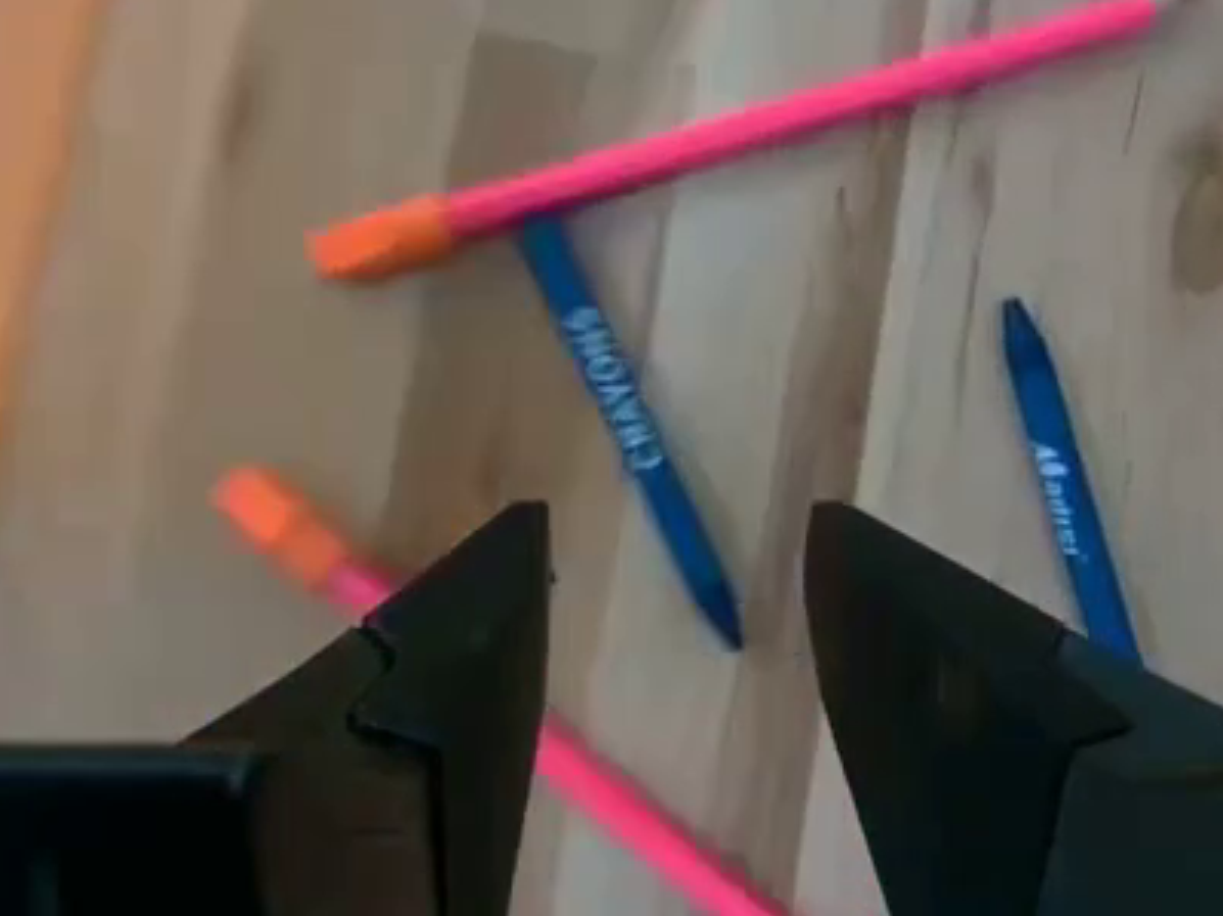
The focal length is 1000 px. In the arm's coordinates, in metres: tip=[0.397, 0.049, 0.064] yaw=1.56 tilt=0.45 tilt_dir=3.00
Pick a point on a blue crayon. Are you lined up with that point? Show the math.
Blue crayon: at (626, 427)
Spot straight below the gripper: (635, 522)
Error right in the picture: about -0.001 m
Error up in the picture: about 0.017 m
Picture right, in the arm's axes = (cos(yaw), sin(yaw)) = (cos(1.56), sin(1.56)) = (0.011, 1.000)
Picture up, in the arm's axes = (-sin(yaw), cos(yaw)) = (-1.000, 0.011)
Move = error right * picture right + error up * picture up = -0.001 * (0.011, 1.000) + 0.017 * (-1.000, 0.011) = (-0.017, -0.001) m
Target = tip + move = (0.397, 0.049) + (-0.017, -0.001) = (0.380, 0.048) m
Distance to move = sqrt((-0.017)^2 + (-0.001)^2) = 0.017 m
Lined up (within 0.02 m)? 0.017 < 0.02, so yes
